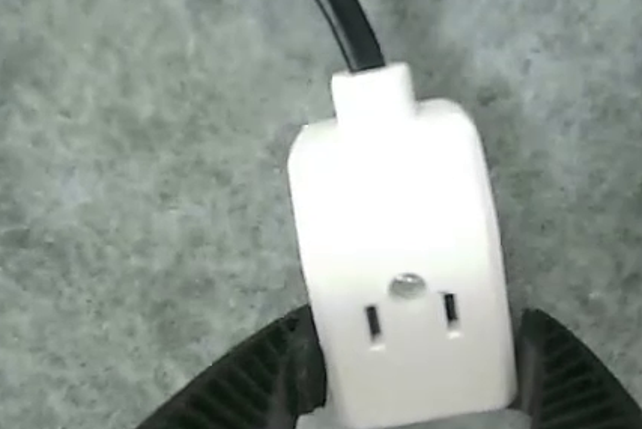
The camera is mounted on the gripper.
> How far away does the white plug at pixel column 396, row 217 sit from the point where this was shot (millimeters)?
99 millimeters
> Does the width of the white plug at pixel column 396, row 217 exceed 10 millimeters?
yep
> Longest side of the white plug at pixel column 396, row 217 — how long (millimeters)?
56 millimeters
